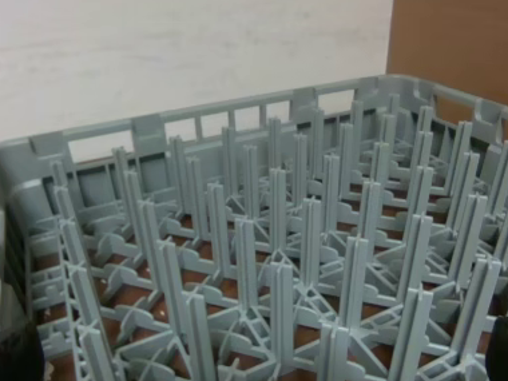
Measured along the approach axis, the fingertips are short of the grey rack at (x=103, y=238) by 26.5 cm.
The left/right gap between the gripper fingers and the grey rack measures 14.9 cm left.
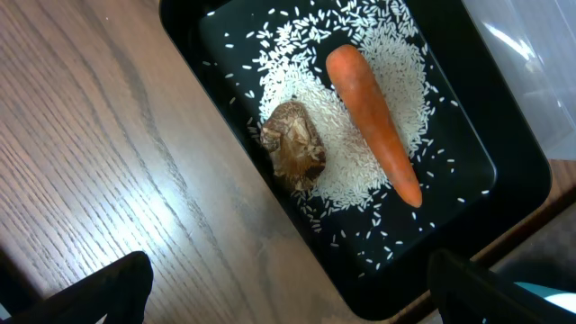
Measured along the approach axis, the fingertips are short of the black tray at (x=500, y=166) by 15.5 cm.
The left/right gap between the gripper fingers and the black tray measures 18.4 cm right.
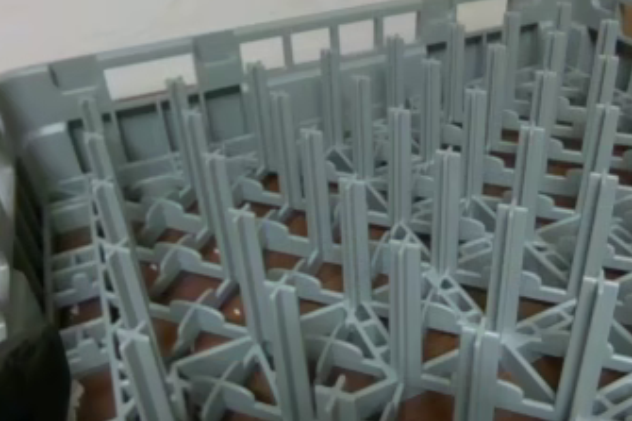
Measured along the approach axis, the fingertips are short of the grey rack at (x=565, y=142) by 37.1 cm.
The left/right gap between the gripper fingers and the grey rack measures 13.9 cm right.
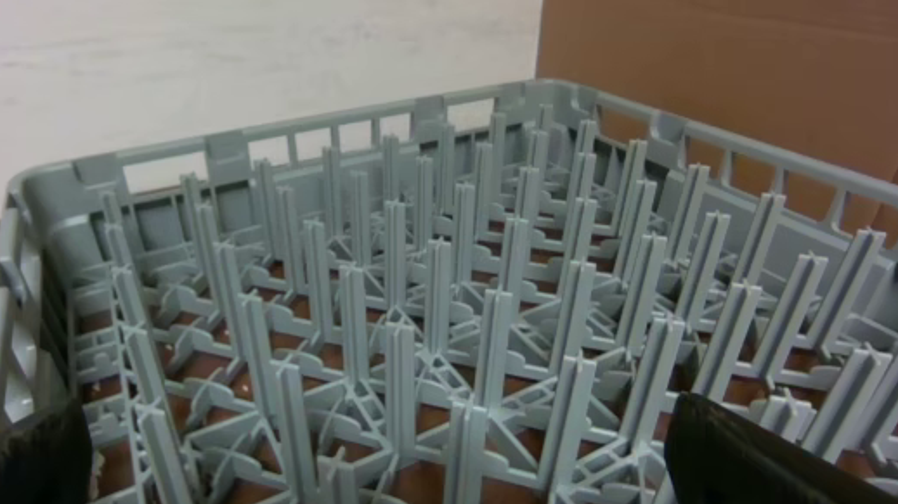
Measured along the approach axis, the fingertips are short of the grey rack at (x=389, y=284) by 25.9 cm.
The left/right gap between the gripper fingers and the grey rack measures 0.3 cm right.
